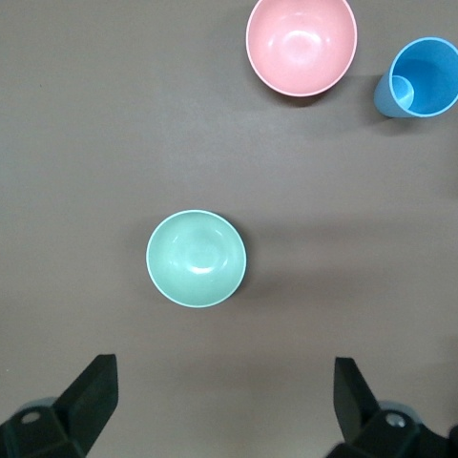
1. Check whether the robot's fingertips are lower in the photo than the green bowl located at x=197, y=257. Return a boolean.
True
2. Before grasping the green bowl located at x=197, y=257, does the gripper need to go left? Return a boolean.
True
